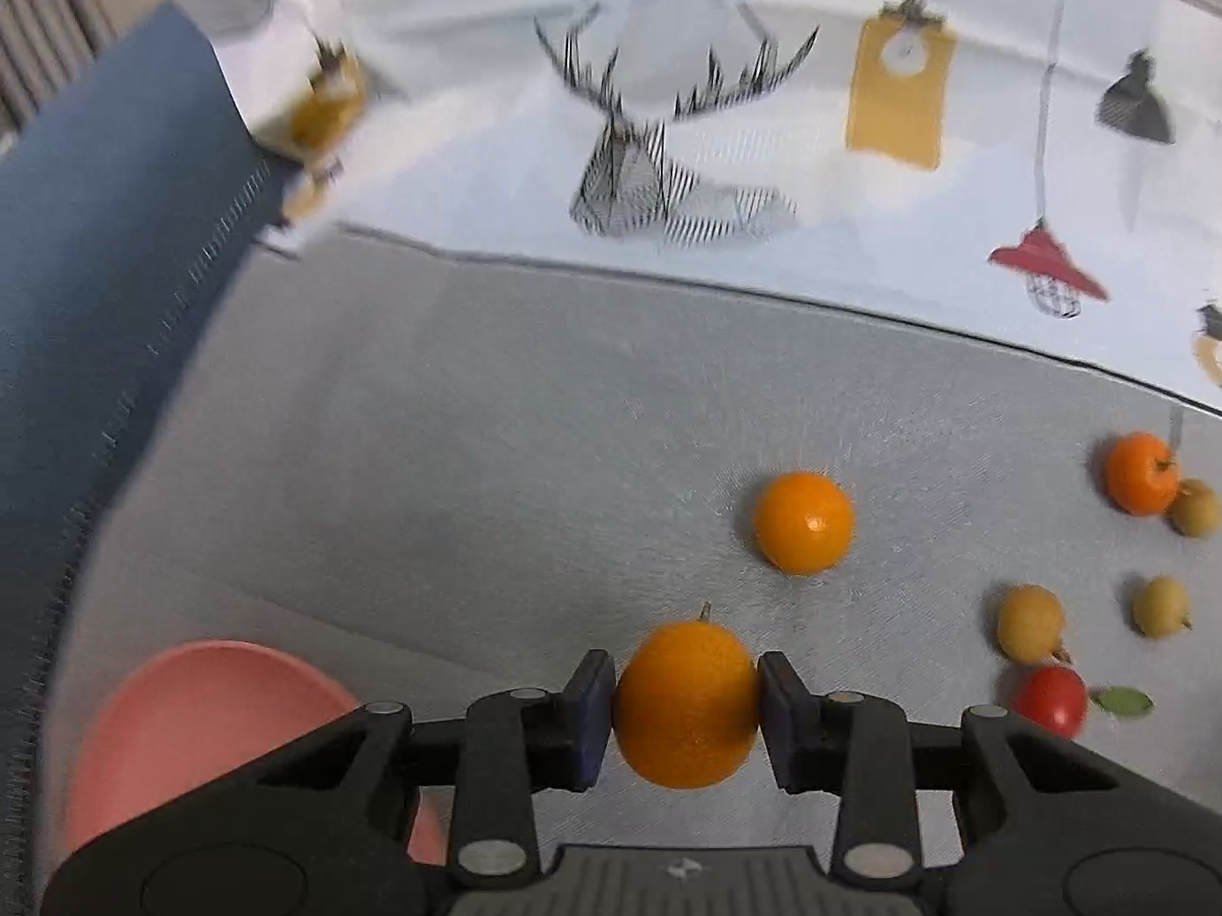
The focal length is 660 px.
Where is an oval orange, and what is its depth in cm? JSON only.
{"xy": [687, 702], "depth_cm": 12.9}
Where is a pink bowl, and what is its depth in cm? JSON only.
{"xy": [204, 712], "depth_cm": 21.0}
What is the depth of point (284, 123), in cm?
32.1
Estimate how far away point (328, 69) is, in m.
0.30
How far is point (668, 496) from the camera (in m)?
0.27
